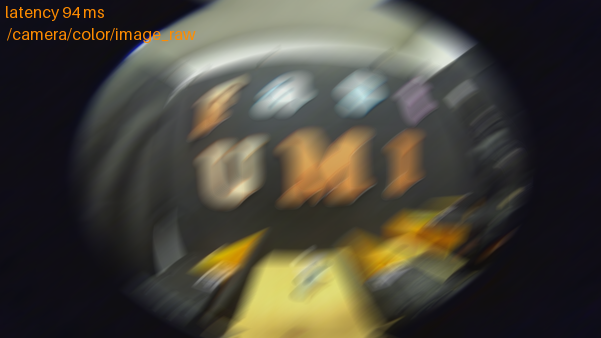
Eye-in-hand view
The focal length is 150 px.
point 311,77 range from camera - 71 cm
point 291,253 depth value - 70 cm
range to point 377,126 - 67 cm
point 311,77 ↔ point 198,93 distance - 78 cm
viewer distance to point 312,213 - 68 cm
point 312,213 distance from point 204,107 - 95 cm
